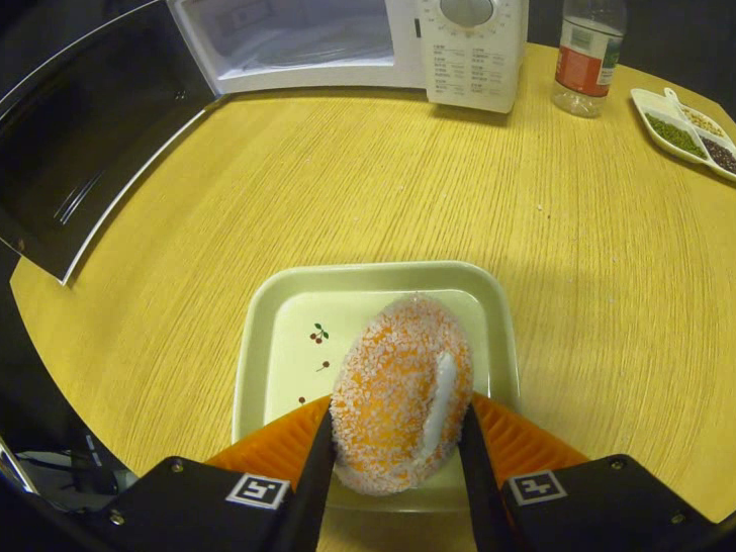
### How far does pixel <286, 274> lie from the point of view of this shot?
19.0 cm

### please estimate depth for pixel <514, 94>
21.0 cm

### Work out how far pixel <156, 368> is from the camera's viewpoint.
19.2 cm

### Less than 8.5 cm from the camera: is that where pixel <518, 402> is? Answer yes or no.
No

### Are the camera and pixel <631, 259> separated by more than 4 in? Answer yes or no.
Yes

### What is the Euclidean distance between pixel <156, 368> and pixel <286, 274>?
13.4 cm

